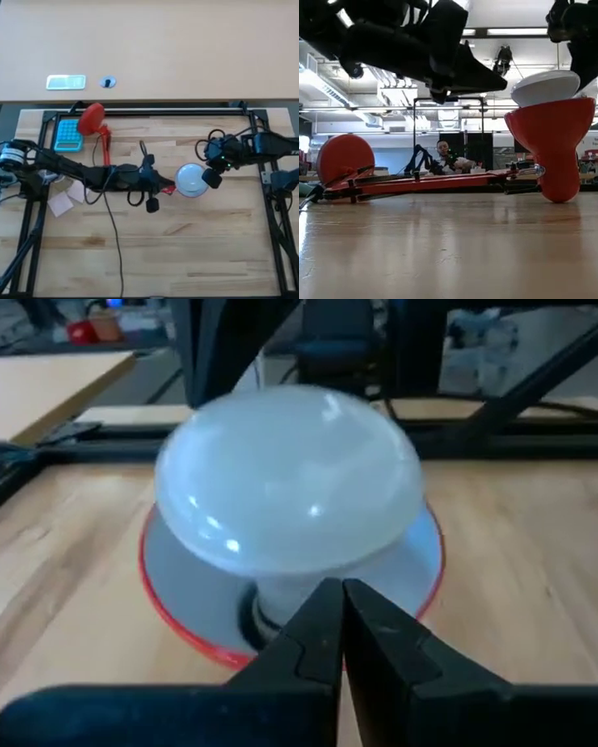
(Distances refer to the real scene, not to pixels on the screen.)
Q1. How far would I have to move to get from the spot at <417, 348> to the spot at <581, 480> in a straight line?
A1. about 430mm

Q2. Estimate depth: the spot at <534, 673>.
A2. about 261mm

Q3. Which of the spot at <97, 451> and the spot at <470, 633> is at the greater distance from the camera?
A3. the spot at <97, 451>

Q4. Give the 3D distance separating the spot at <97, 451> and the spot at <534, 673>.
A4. about 504mm

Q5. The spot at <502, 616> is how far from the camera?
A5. about 298mm

